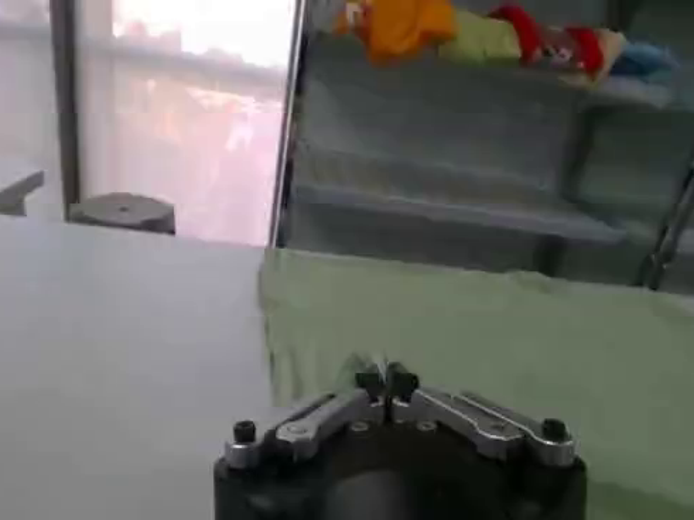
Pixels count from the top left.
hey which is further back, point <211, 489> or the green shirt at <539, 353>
the green shirt at <539, 353>
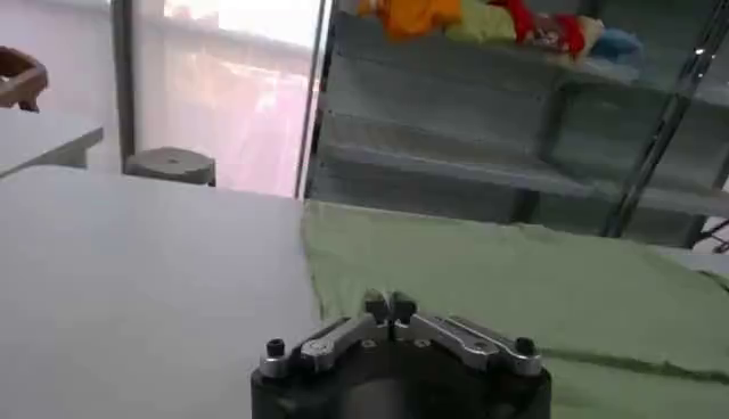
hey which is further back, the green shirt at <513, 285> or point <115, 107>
point <115, 107>
